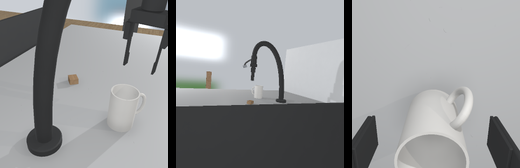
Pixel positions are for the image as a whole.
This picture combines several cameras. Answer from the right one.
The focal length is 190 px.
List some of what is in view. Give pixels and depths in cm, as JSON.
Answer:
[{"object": "mug", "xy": [437, 120], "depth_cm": 19.7}]

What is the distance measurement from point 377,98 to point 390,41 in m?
0.091

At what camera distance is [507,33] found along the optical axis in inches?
10.19

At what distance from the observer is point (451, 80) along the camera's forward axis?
0.920ft

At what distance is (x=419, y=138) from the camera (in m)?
0.279

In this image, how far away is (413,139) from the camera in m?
0.266

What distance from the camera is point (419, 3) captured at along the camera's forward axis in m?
0.246

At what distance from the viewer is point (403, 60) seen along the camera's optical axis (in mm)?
270

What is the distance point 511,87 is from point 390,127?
20.2 centimetres

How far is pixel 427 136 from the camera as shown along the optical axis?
0.957ft

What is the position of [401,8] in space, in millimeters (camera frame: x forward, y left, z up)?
(248, 46, 100)

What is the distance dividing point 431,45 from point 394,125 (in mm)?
142

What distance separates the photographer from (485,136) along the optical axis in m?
0.313

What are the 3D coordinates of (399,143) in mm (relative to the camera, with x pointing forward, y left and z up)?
(191, 37, -61)
